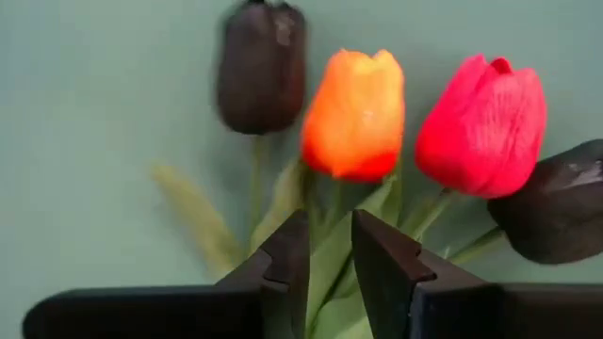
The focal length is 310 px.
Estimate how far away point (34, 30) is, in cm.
13.3
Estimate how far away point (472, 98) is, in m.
0.09
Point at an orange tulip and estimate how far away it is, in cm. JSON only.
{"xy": [352, 131], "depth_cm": 9.3}
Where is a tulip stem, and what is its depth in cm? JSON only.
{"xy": [488, 239], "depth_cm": 12.3}
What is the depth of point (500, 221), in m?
0.11
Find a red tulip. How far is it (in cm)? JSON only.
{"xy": [482, 130], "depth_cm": 9.0}
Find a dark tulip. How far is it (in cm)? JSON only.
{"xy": [549, 217], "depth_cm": 9.9}
